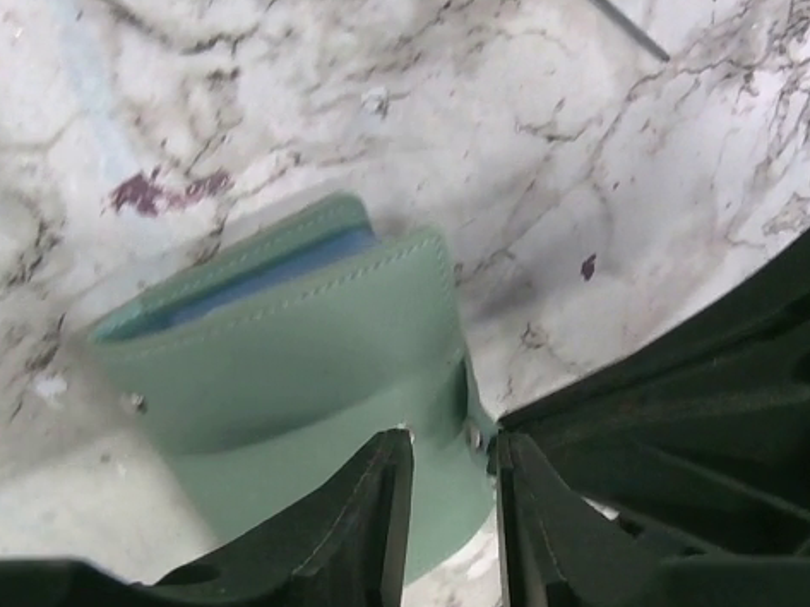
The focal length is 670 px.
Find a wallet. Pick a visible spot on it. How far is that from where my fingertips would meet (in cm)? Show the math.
Where the fingertips would meet: pixel (453, 448), depth ≈ 14.9 cm
Wallet: pixel (312, 338), depth ≈ 15.3 cm
Ahead = object depth − fingertip depth = 15.3 − 14.9 = 0.4 cm
Right of the fingertips ≈ -3.2 cm
Down from the fingertips ≈ -2.4 cm
Straight-line distance = √(ahead² + right² + down²) = √(0.4² + (-3.2)² + (-2.4)²) = 4.0 cm
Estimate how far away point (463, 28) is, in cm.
17.7
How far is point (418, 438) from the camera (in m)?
0.18
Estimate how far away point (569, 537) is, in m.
0.09
